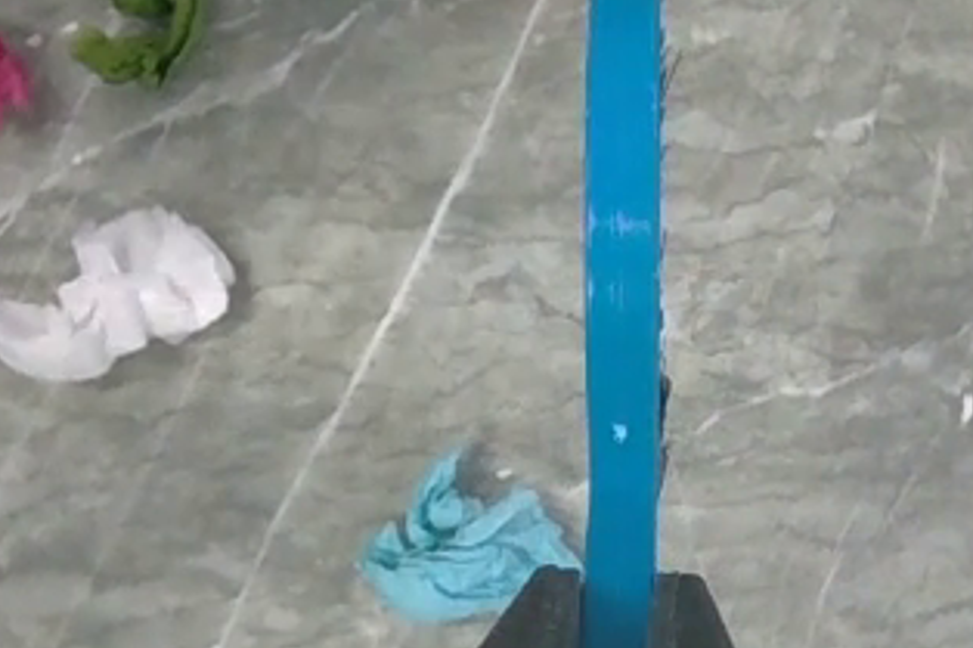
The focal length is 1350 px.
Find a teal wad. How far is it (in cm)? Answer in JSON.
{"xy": [466, 544], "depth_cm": 35.0}
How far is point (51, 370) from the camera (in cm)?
35.9
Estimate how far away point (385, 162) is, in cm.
37.5
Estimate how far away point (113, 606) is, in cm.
37.3
